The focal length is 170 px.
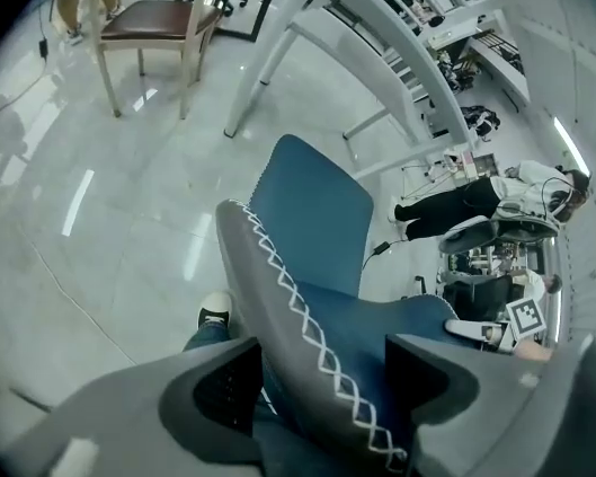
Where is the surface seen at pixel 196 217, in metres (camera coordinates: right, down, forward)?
(-0.432, -0.096, 0.690)

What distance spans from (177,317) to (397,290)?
62.43 inches

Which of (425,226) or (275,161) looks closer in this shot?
(275,161)

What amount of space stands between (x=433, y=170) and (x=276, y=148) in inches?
109.34

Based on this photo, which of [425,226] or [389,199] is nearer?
[425,226]

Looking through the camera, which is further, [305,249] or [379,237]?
[379,237]

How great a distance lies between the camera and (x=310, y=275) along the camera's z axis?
0.42 metres

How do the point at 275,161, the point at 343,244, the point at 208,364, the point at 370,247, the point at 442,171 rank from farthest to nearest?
1. the point at 442,171
2. the point at 370,247
3. the point at 343,244
4. the point at 275,161
5. the point at 208,364

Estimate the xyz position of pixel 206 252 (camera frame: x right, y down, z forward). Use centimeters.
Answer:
(-38.9, 5.2, 69.5)

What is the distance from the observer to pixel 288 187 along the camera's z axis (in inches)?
16.40

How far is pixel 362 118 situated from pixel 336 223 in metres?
1.45

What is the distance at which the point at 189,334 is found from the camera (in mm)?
609

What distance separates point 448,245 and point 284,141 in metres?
1.37

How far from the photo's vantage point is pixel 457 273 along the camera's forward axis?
2109mm

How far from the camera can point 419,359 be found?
0.05 m

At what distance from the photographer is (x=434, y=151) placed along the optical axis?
21.48 inches

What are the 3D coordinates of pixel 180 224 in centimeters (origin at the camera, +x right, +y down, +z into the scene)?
(-48.8, -6.4, 65.7)

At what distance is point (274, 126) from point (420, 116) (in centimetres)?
336.8

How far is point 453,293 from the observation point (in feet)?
3.62

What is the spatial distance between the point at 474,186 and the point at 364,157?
864 mm

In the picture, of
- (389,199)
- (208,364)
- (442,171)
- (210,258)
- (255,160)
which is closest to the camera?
(208,364)

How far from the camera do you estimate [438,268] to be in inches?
76.18

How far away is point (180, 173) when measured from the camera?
0.67 m
